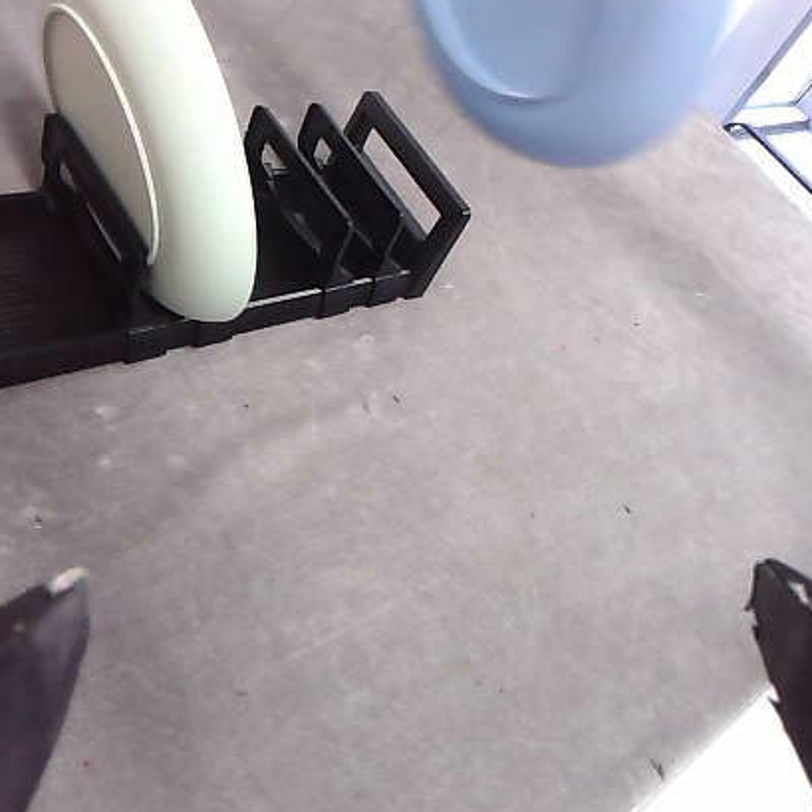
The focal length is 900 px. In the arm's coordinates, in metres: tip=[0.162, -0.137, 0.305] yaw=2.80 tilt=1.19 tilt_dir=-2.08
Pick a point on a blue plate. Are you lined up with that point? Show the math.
Blue plate: pixel (568, 18)
Going straight down, the gripper lands: below the image
Error right in the image ≈ 0.067 m
Error up in the image ≈ 0.275 m
Image right, in the arm's axes = (cos(yaw), sin(yaw)) = (cos(2.80), sin(2.80)) = (-0.942, 0.335)
Image up, in the arm's axes = (-sin(yaw), cos(yaw)) = (-0.335, -0.942)
Move = error right * image right + error up * image up = 0.067 * (-0.942, 0.335) + 0.275 * (-0.335, -0.942) = (-0.155, -0.237) m
Goal = tip + move = (0.162, -0.137) + (-0.155, -0.237) = (0.007, -0.374) m
Length of the move = sqrt((-0.155)^2 + (-0.237)^2) = 0.283 m
Lined up (within 0.02 m)? 0.283 >= 0.02, so no
